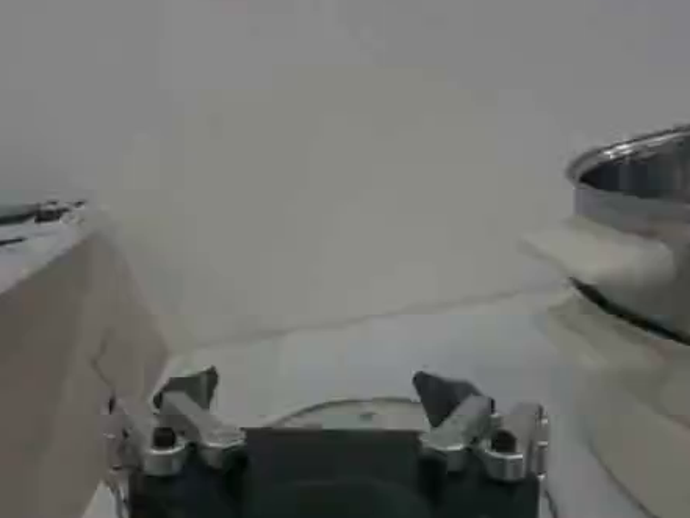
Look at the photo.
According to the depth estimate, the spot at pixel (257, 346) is 0.70 m from the camera.
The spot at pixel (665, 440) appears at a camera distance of 0.34 m.
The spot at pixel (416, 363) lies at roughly 0.59 m from the camera.
